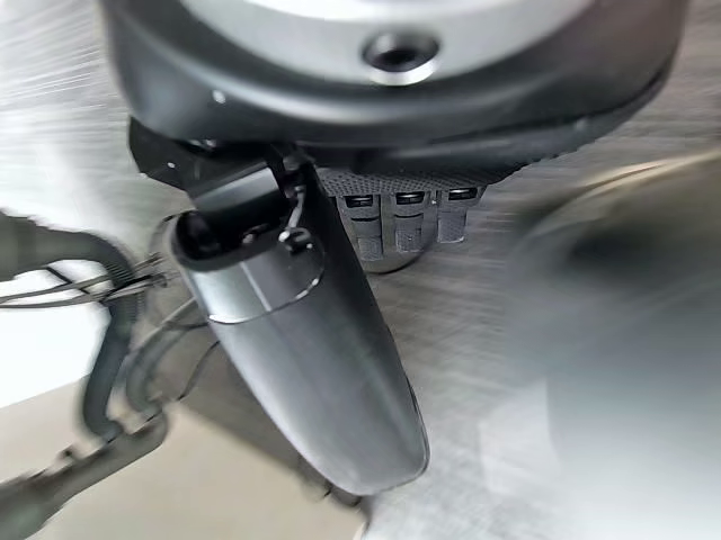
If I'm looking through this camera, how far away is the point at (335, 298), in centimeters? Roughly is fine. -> 7 centimeters or so.
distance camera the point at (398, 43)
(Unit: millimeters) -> 46 millimeters, roughly.
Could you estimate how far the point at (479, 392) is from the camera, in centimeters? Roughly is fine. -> 55 centimeters from the camera.
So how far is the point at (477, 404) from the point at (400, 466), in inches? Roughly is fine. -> They're about 20 inches apart.
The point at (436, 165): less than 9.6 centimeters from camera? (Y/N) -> Y
